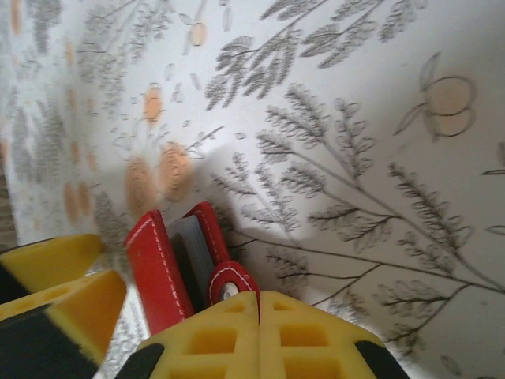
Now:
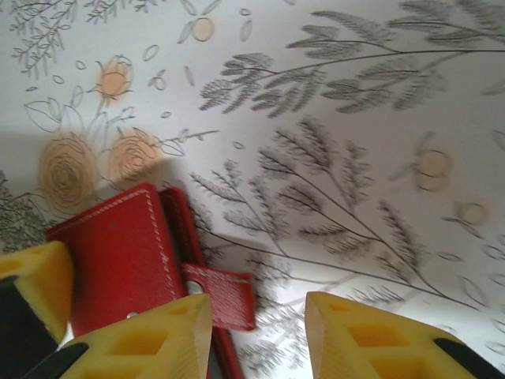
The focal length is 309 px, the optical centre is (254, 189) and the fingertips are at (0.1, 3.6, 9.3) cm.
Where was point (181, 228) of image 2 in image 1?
[208, 232]
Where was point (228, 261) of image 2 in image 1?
[251, 259]
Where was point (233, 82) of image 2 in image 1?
[226, 74]
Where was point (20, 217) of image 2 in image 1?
[122, 233]
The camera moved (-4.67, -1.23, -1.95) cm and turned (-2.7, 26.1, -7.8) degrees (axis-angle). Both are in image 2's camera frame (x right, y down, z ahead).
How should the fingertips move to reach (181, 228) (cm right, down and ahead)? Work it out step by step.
Same point in image 1: (208, 232)
Lens distortion: small
Corrected for the turn = (208, 232) rotated by (2.7, -26.1, 7.8) degrees = (36, 205)
Shift in x = 36 − 181 = -145 px
Pixels from centre = 36 − 254 = -218 px
Depth = (focal length × move right − pixels from centre × move ahead) / shift = (309 × (-4.67) − (-218) × (-1.95)) / (-145) = (-1443.03 − 425.1) / (-145) = -1868.13 / (-145) = 12.9 cm
Right of the camera = (x − centre x) × depth / focal length = (181 − 254) × 12.9 / 309 = -3.0 cm
Down from the camera = (y − centre y) × depth / focal length = (228 − 189) × 12.9 / 309 = 1.6 cm
Offset = (right, down, depth) − fingertips = (-3.0, 1.6, 12.9) − (0.1, 3.6, 9.3) = (-3.1, -2.0, 3.6) cm
Between the fingers? no
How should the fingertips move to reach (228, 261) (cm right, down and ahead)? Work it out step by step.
Same point in image 1: (251, 259)
Lens distortion: small
Corrected for the turn = (251, 259) rotated by (2.7, -26.1, 7.8) degrees = (90, 240)
Shift in x = 90 − 228 = -138 px
Pixels from centre = 90 − 254 = -164 px
Depth = (focal length × move right − pixels from centre × move ahead) / shift = (309 × (-4.67) − (-164) × (-1.95)) / (-138) = (-1443.03 − 319.8) / (-138) = -1762.83 / (-138) = 12.8 cm
Right of the camera = (x − centre x) × depth / focal length = (228 − 254) × 12.8 / 309 = -1.1 cm
Down from the camera = (y − centre y) × depth / focal length = (261 − 189) × 12.8 / 309 = 3.0 cm
Offset = (right, down, depth) − fingertips = (-1.1, 3.0, 12.8) − (0.1, 3.6, 9.3) = (-1.2, -0.6, 3.5) cm
Between the fingers? no
